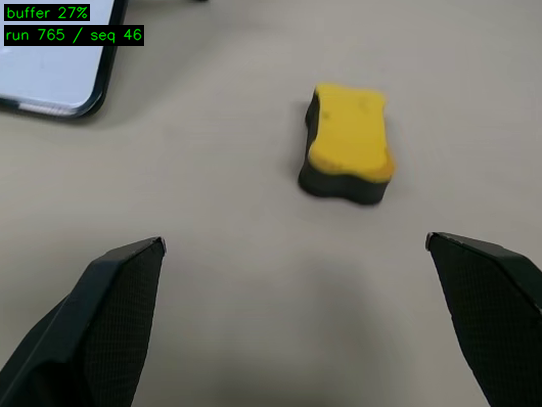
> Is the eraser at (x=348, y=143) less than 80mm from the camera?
no
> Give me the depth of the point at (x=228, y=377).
about 121mm
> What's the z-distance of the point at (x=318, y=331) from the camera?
about 141mm
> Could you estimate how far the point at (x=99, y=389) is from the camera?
about 63mm
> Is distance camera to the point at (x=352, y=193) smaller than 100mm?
no
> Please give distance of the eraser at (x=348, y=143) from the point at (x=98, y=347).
about 146mm
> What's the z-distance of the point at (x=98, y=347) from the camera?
about 63mm
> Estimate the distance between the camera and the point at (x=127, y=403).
about 74mm
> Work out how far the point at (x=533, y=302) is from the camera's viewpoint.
about 68mm
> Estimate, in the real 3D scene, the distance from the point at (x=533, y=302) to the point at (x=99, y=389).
about 73mm
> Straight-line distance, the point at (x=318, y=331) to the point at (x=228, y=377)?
about 37mm
